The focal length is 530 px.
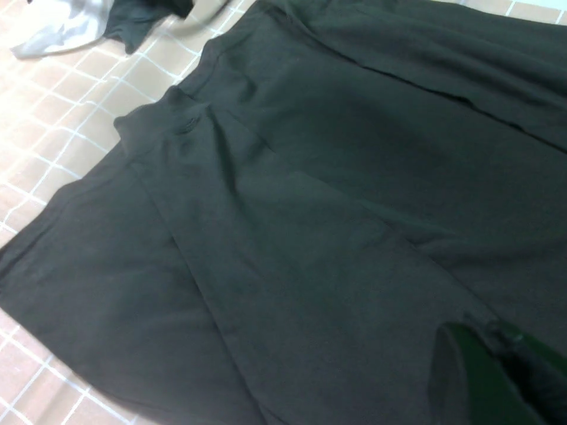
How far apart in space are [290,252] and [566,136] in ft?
0.797

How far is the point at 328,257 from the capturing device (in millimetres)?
432

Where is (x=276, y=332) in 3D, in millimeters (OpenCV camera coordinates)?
(-6, 91, 405)

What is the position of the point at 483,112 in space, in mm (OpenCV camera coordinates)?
(174, -87, 473)

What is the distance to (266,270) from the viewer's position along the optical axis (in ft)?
1.432

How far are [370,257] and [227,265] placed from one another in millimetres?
118

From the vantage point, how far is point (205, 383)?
1.296 ft

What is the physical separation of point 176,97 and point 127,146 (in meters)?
0.076

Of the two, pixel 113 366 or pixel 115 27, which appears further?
pixel 115 27

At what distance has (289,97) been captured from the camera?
1.735 feet

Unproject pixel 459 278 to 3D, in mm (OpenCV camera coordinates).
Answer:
(131, 49, 403)

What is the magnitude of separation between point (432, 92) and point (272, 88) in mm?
154

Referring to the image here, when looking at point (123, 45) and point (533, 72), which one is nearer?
point (533, 72)

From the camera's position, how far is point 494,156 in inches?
17.63

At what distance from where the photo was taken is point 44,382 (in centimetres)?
42.9

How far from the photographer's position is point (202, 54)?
2.011 ft

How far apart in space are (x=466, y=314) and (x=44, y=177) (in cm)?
44.9

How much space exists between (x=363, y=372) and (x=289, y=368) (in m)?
0.053

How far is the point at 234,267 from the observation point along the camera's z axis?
0.444 m

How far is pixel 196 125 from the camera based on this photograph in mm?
533

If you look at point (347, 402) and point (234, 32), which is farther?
point (234, 32)
